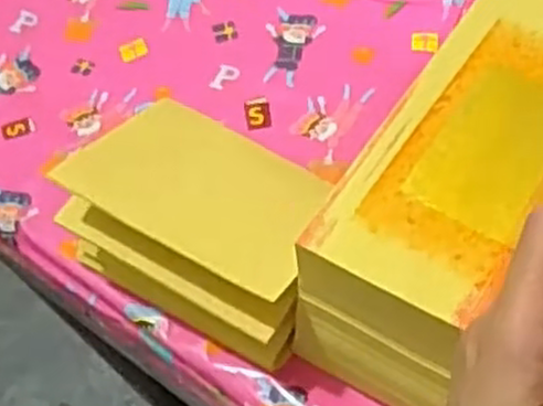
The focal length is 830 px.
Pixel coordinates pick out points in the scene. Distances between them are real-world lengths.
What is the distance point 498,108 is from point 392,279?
12.2 centimetres

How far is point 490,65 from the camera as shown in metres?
0.466

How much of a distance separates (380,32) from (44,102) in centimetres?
25.8

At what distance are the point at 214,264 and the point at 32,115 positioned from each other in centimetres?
24.9

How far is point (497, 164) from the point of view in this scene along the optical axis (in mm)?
430

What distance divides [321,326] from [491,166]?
129mm

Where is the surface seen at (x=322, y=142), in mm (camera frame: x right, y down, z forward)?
(37, -43, 591)

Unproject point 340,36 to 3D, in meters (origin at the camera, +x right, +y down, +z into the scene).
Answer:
(0.054, -0.128, 0.645)

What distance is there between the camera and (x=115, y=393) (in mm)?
1293

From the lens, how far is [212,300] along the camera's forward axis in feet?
1.565

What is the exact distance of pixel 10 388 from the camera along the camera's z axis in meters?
1.316

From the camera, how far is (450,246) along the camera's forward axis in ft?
1.324

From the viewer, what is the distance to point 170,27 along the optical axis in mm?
669

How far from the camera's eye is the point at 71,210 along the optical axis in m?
0.513

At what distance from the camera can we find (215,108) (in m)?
0.622

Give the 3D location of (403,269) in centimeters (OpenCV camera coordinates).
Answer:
(6.5, 3.3, 40.2)
